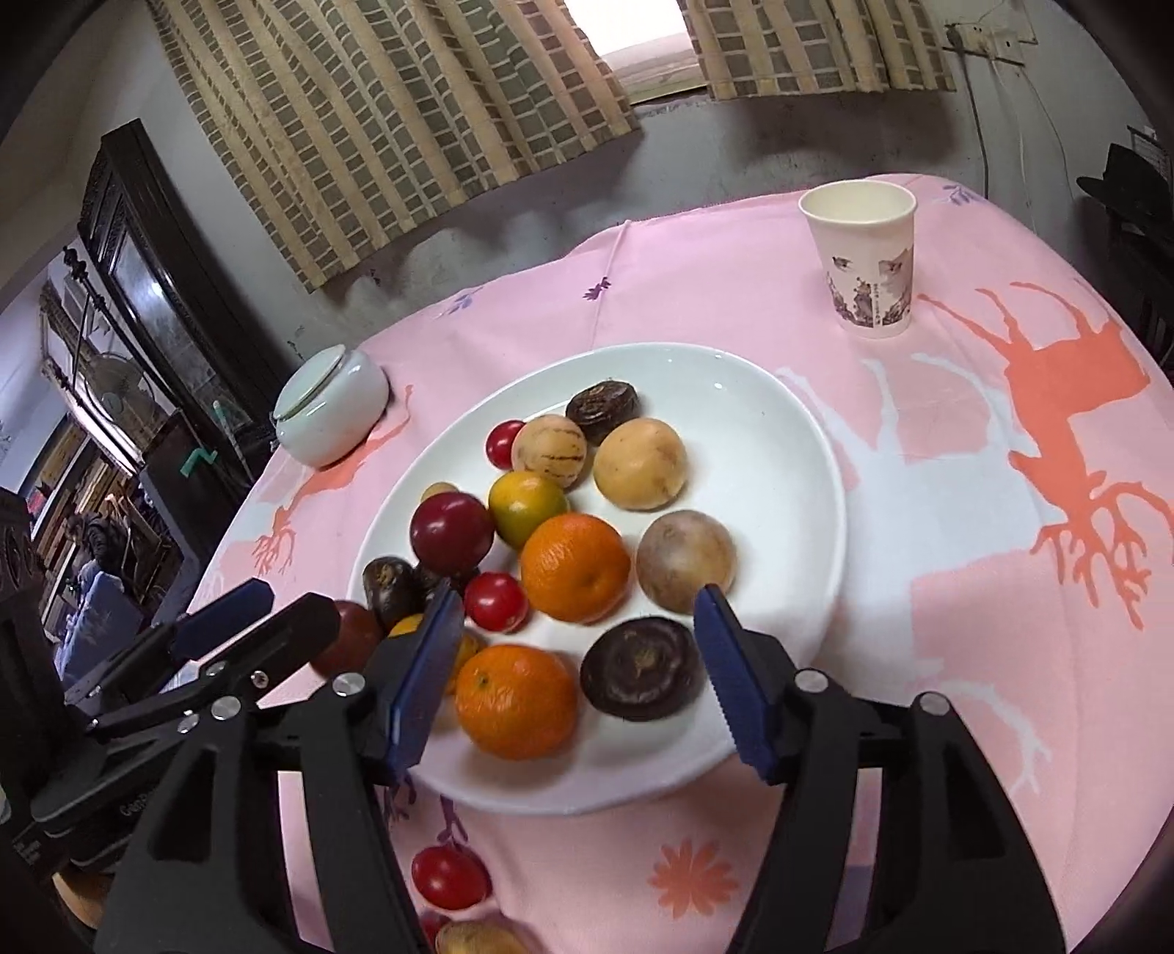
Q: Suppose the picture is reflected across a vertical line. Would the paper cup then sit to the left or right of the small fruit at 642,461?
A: left
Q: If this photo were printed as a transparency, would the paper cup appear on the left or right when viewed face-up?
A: right
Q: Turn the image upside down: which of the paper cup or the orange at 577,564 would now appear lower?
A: the paper cup
